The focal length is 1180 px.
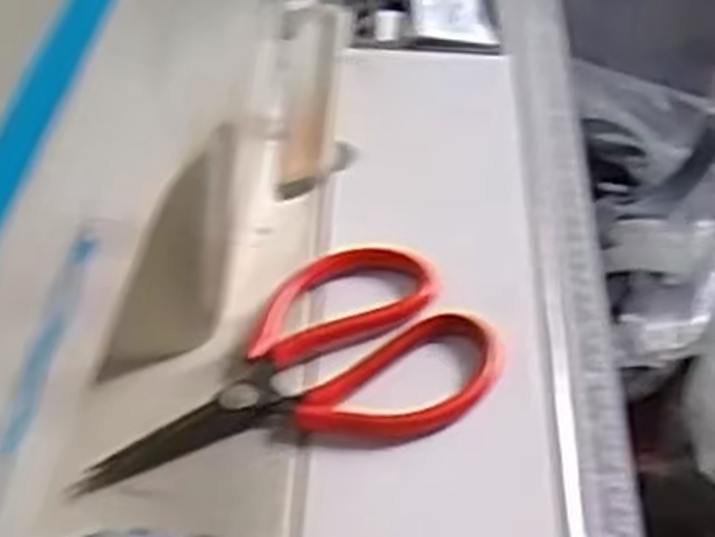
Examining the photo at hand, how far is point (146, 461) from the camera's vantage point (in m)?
0.424

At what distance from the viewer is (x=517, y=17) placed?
26.00 inches

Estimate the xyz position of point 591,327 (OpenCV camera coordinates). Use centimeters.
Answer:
(10.0, 2.5, 50.1)

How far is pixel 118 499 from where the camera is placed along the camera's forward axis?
417mm

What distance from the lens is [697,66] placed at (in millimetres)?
1029

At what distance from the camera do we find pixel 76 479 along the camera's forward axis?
41.8 centimetres

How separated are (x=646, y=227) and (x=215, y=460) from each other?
44.6 cm

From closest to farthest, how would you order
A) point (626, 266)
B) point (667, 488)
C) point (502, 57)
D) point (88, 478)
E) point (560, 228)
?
point (88, 478) → point (560, 228) → point (502, 57) → point (626, 266) → point (667, 488)

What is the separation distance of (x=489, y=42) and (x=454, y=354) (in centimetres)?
22.8

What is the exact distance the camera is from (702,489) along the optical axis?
2.720ft

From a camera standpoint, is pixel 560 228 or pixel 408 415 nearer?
pixel 408 415

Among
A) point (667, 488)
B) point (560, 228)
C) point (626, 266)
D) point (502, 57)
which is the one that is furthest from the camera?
point (667, 488)

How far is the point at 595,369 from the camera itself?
19.11 inches

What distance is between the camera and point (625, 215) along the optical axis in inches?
31.70

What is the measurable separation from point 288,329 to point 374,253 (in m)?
0.057

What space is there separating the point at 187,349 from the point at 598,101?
0.529 m

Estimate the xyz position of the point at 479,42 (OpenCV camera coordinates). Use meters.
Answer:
(0.065, -0.121, 0.625)

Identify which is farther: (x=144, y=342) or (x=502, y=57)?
(x=502, y=57)

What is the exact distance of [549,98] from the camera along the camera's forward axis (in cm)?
61.8

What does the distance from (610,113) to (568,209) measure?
0.365m

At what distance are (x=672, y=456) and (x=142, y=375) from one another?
505 mm

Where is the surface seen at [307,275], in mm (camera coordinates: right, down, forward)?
(-20, 3, 484)

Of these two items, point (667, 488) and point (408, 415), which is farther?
point (667, 488)
